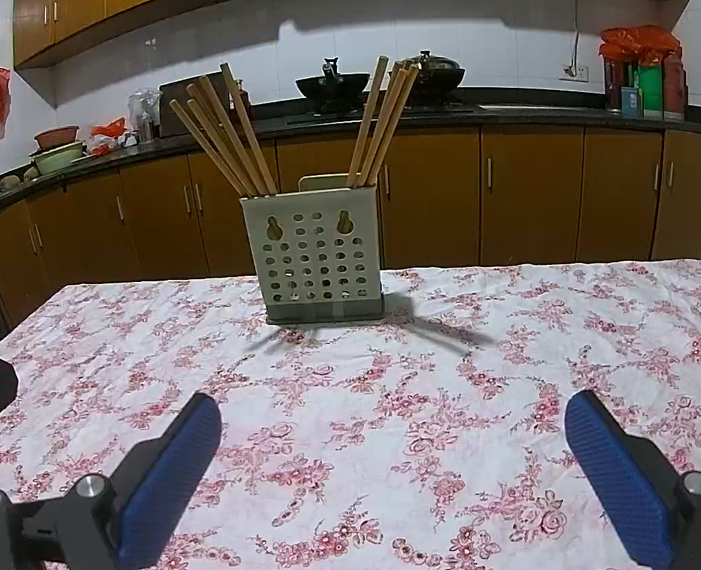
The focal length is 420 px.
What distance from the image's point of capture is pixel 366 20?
1753 millimetres

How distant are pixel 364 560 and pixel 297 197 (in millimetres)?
309

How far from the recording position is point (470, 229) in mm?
1574

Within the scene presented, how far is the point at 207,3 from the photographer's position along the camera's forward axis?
174.0 centimetres

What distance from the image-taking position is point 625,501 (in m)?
0.067

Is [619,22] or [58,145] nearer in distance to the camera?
[619,22]

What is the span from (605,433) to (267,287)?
393 millimetres

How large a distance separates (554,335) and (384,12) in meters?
1.925

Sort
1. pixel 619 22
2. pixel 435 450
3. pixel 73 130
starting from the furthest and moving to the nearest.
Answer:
pixel 73 130
pixel 619 22
pixel 435 450

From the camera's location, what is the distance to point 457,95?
1.860m

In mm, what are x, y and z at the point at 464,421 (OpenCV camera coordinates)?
(85, 103, 297)

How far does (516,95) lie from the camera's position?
1.806 metres

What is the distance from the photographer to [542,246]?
156.5 cm

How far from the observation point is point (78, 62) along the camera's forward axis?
6.429 feet

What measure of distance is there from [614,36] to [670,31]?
384 mm

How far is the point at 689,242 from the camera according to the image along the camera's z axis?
144.1cm

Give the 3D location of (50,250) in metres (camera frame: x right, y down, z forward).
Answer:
(-1.432, -0.154, 1.608)

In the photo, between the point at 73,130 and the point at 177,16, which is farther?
the point at 73,130

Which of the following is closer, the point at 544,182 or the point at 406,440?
the point at 406,440

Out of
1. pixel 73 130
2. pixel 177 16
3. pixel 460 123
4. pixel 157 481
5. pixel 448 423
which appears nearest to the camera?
pixel 157 481

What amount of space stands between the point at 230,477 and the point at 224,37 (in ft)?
7.262

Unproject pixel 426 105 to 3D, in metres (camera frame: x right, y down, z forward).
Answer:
(0.305, -0.753, 1.619)

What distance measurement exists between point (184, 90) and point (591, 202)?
6.719 feet
